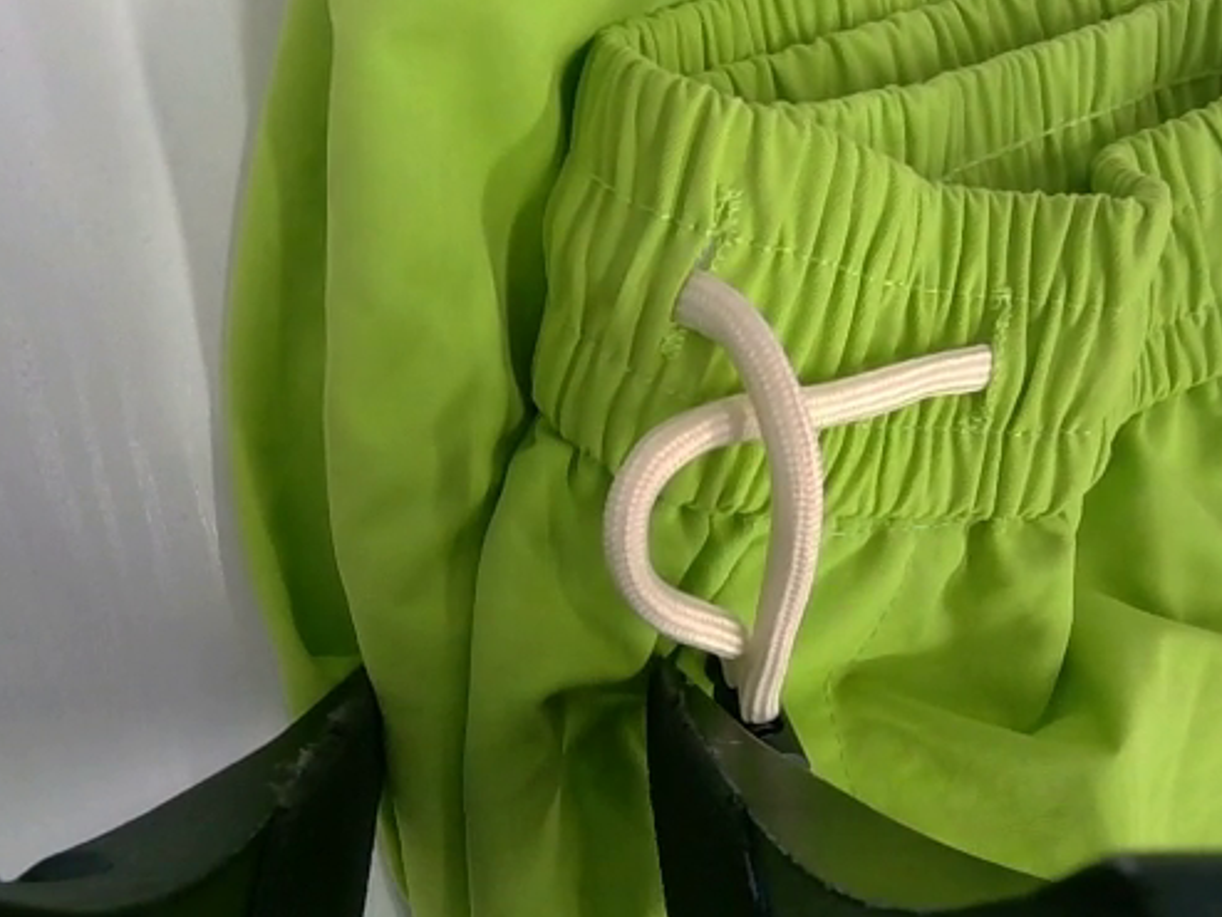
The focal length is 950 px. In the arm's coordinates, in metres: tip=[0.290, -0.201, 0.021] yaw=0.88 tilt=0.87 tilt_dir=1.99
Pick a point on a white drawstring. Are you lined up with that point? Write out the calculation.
White drawstring: at (764, 417)
Going straight down, the gripper lands at: (505, 684)
Gap right in the picture ≈ 0.012 m
Gap up in the picture ≈ 0.040 m
Picture right, in the arm's axes = (cos(yaw), sin(yaw)) = (cos(0.88), sin(0.88)) = (0.637, 0.771)
Picture up, in the arm's axes = (-sin(yaw), cos(yaw)) = (-0.771, 0.637)
Move = gap right * picture right + gap up * picture up = 0.012 * (0.637, 0.771) + 0.040 * (-0.771, 0.637) = (-0.023, 0.035) m
Goal = tip + move = (0.290, -0.201) + (-0.023, 0.035) = (0.267, -0.166) m
Length of the move = sqrt((-0.023)^2 + 0.035^2) = 0.042 m
Lined up (within 0.02 m)? 0.042 >= 0.02, so no
